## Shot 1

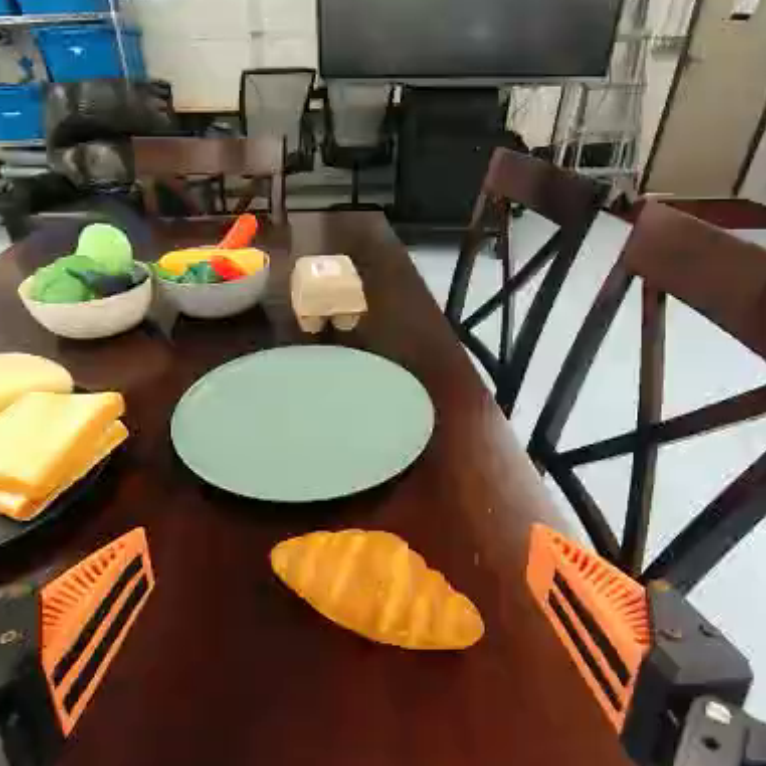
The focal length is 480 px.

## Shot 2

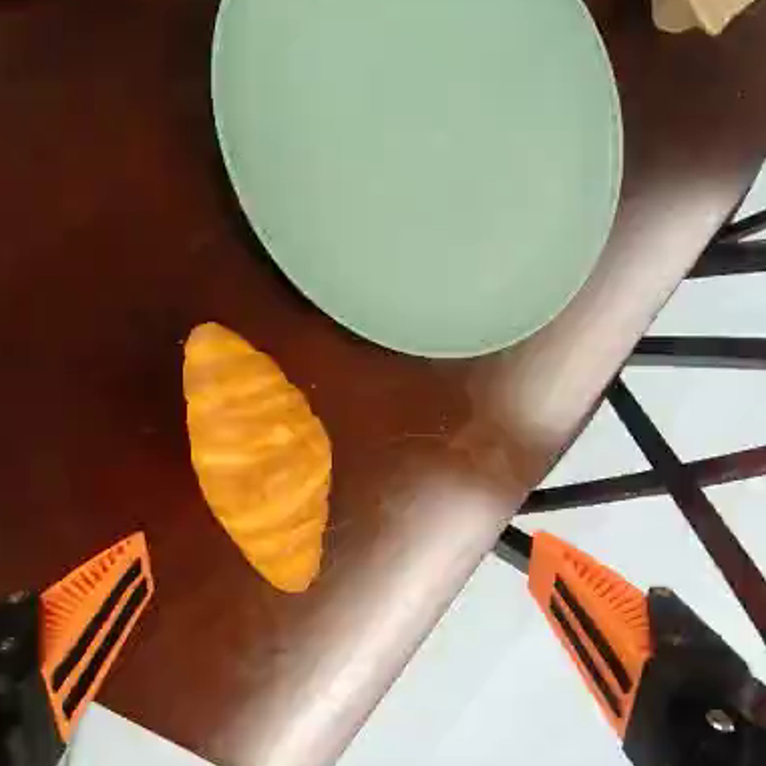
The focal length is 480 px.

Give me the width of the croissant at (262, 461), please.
about 0.067 meters
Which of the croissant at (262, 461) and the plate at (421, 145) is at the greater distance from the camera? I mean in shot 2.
the plate
